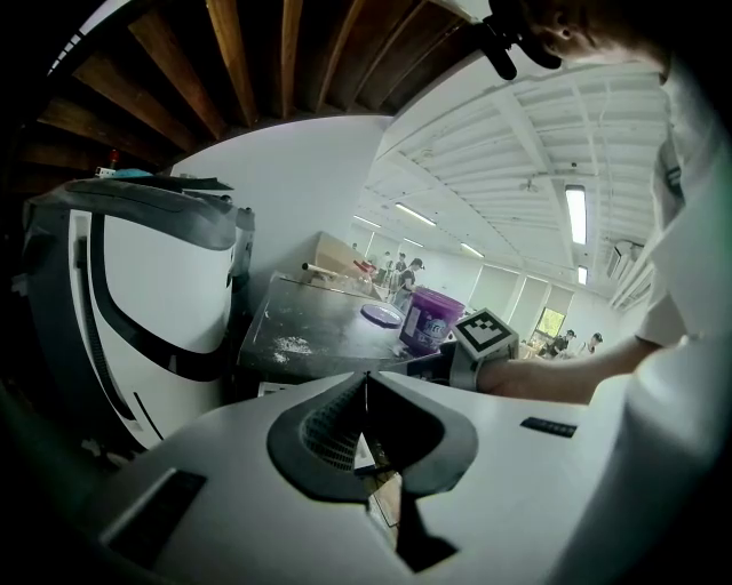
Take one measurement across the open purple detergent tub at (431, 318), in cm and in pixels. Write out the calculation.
Physical size ≈ 13.0 cm
Opposite edges: (406, 315), (448, 333)
Size in the image = √((448 - 406)² + (333 - 315)²) = 46 px
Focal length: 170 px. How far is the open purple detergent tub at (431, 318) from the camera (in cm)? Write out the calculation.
Depth = focal length · physical size / size in the image = 170 · 13.0 / 46 = 48.0 cm
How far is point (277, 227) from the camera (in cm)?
135.1
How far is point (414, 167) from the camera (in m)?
2.21
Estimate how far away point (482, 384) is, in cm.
14.9
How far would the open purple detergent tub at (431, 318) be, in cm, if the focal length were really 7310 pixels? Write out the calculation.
Depth = focal length · physical size / size in the image = 7310 · 13.0 / 46 = 2065.9 cm
